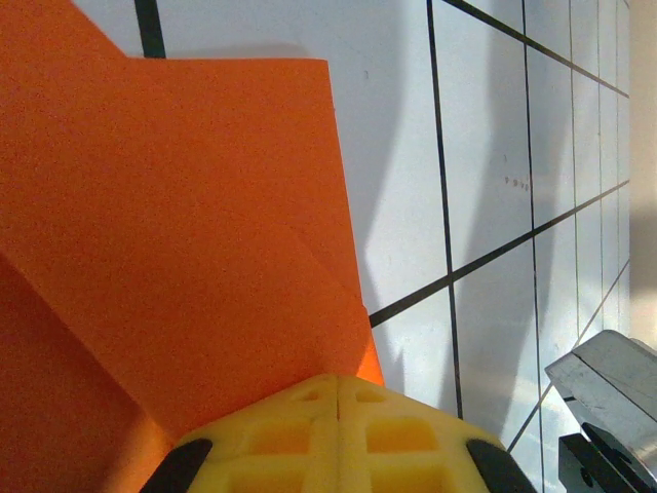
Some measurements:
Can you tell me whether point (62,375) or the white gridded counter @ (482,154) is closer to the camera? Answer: point (62,375)
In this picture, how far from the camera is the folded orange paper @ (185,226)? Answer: 6.5 centimetres
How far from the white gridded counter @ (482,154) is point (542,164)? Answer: 8.6 centimetres
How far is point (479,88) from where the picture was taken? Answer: 16.6 centimetres
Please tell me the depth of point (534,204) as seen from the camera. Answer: 22.1 centimetres
